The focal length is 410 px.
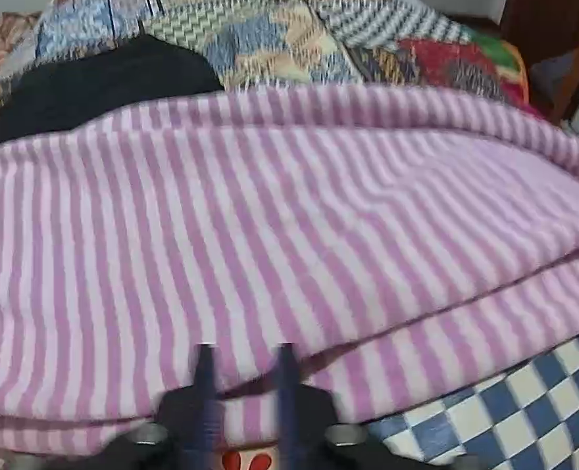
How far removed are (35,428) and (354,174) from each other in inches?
8.11

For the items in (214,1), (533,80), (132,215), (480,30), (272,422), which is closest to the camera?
(272,422)

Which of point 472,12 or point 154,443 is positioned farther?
point 472,12

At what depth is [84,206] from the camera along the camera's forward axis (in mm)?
216

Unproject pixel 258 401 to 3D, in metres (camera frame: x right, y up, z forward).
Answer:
(-0.011, -0.062, 0.142)

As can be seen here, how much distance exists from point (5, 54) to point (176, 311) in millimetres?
924

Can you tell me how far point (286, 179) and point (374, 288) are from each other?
9.1 cm

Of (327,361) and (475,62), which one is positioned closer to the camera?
(327,361)

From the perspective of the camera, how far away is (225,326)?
0.16 meters

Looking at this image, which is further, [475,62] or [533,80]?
[533,80]

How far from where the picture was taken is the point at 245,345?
148 mm

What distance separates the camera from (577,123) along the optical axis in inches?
48.76

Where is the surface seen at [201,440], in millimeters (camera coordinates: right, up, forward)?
(-18, -44, 78)

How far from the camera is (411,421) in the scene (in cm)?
12.9

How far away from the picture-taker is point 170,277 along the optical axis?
18.3cm

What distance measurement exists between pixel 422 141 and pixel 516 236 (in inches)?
3.93

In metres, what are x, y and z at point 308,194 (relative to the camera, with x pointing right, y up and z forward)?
(0.010, 0.021, 0.212)

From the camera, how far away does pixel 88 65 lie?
40.0 centimetres

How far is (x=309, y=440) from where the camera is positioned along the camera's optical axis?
7.9 cm

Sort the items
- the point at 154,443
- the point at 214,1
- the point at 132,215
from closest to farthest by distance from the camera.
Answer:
the point at 154,443, the point at 132,215, the point at 214,1

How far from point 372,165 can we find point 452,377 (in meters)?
0.13

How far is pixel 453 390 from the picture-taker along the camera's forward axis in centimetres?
13.3

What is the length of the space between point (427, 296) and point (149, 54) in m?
0.41
